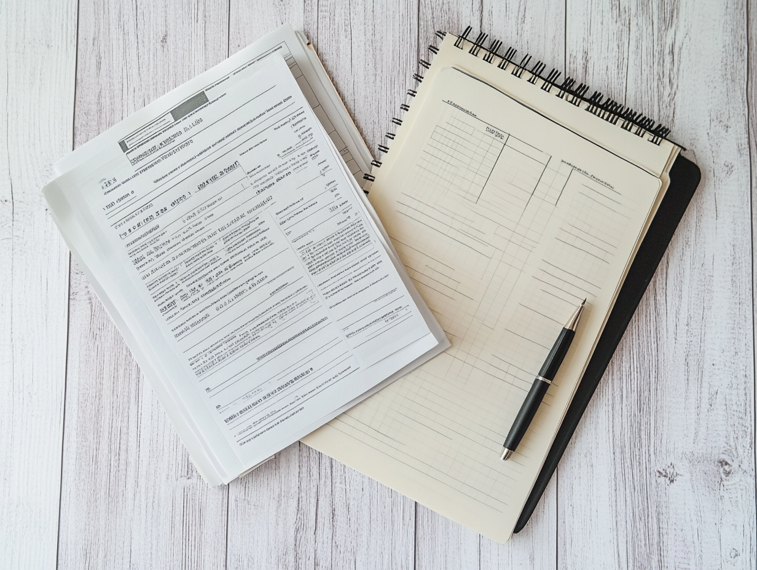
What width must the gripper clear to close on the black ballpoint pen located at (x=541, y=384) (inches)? 0.5 inches, roughly.
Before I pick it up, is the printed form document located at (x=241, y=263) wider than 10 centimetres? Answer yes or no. Yes
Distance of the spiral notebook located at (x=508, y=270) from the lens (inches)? Roughly 20.0 inches from the viewpoint.
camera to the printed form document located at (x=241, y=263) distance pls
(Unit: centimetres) I'd say 49.7 centimetres.
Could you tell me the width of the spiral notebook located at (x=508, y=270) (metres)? I'd estimate 0.195 metres.
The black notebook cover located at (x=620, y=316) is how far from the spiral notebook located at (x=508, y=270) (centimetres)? I get 9.9 centimetres.
